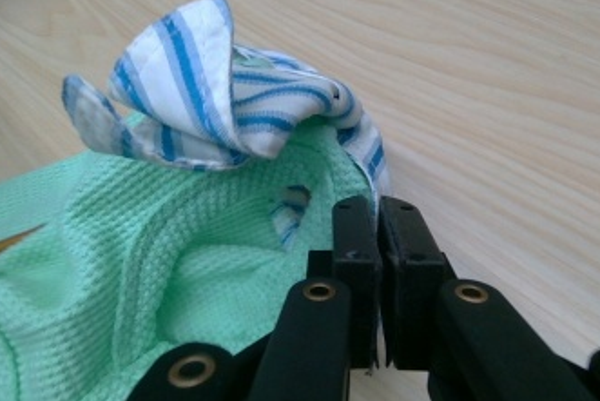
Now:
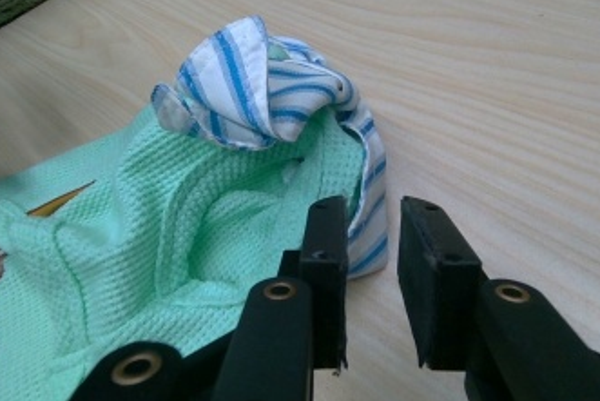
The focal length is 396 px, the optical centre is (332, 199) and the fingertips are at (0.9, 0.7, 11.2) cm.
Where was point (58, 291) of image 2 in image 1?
out of view
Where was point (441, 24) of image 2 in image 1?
[455, 54]
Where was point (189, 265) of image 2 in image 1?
[157, 325]
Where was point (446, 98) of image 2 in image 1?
[460, 145]
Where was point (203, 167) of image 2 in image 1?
[172, 206]
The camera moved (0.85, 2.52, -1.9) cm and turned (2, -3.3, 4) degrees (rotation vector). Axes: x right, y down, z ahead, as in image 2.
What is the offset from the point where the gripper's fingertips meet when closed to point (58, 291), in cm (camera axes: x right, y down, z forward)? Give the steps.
Match in image 1: out of view, so can't triangulate
Depth ≈ 15.3 cm
Right of the camera = (x - centre x) × depth / focal length = (58 - 332) × 15.3 / 396 = -10.6 cm
Down from the camera = (y - centre y) × depth / focal length = (291 - 199) × 15.3 / 396 = 3.6 cm
Offset = (right, down, depth) - fingertips = (-10.6, 3.6, 15.3) - (0.9, 0.7, 11.2) = (-11.5, 2.9, 4.1) cm
Is that point where the fingertips would close? no
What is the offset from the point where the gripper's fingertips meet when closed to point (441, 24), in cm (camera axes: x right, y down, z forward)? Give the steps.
Match in image 1: (455, 54)
Lens distortion: small
Without the rotation = (455, 54) rotated by (-2, 3.3, -4) degrees = (469, 58)
Parallax in y = 58 - 24 = 34 px
Pixels from centre = 58 - 199 = -141 px
Depth = (focal length × move down - pixels from centre × move ahead) / parallax = (396 × 2.52 - (-141) × (-1.9)) / 34 = (997.92 - 267.9) / 34 = 730.02 / 34 = 21.5 cm
Right of the camera = (x - centre x) × depth / focal length = (441 - 332) × 21.5 / 396 = 5.9 cm
Down from the camera = (y - centre y) × depth / focal length = (24 - 199) × 21.5 / 396 = -9.5 cm
Offset = (right, down, depth) - fingertips = (5.9, -9.5, 21.5) - (0.9, 0.7, 11.2) = (5.0, -10.2, 10.3) cm
Is that point where the fingertips would close? no
